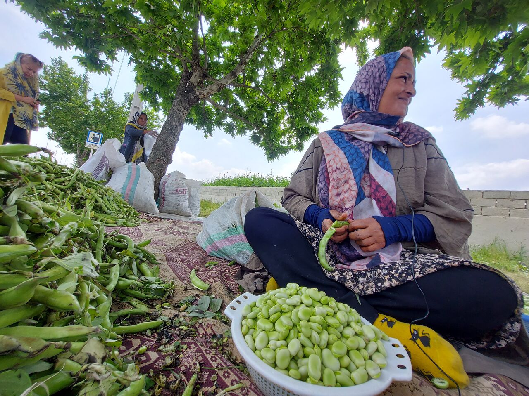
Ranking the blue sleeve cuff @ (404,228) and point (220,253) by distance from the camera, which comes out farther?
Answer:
point (220,253)
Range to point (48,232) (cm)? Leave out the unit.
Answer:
53.5
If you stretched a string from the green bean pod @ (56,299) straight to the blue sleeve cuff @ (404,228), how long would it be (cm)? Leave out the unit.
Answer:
78.2
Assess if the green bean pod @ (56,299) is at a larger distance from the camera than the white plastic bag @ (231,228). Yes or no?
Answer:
no
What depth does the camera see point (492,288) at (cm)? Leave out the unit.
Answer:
57.4
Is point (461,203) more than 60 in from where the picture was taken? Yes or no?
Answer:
no
